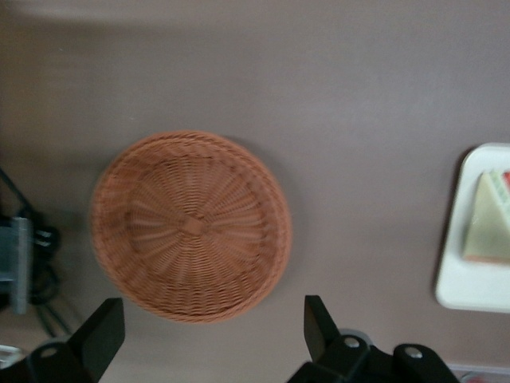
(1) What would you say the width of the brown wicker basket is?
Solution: Something like 29.0cm.
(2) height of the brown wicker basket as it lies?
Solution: Its top is 5.6cm up.
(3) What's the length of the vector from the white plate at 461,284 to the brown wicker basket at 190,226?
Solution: About 45.1cm, straight-line.
